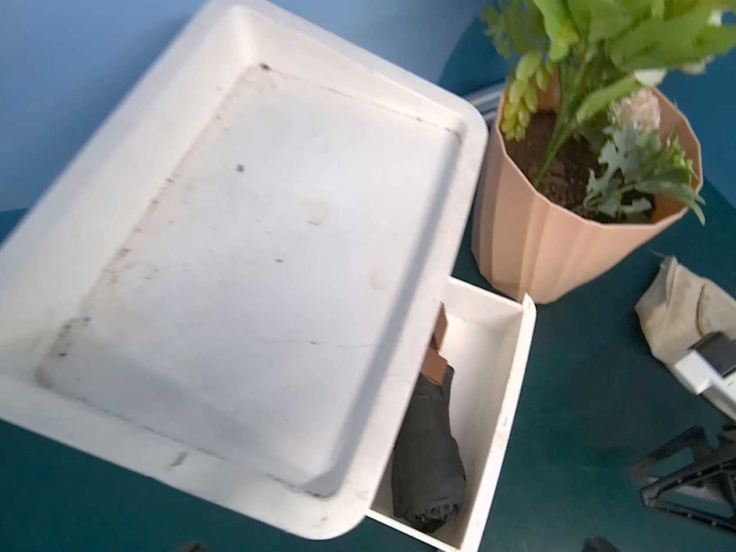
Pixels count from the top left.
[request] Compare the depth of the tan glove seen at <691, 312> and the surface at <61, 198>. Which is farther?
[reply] the tan glove seen at <691, 312>
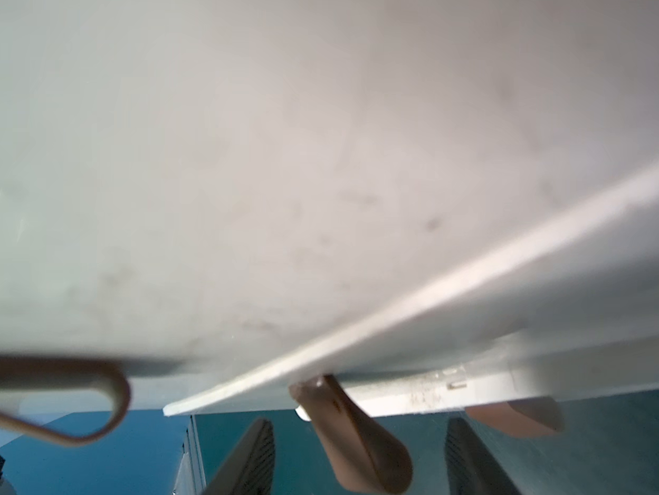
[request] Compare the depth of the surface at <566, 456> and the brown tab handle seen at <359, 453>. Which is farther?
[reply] the surface at <566, 456>
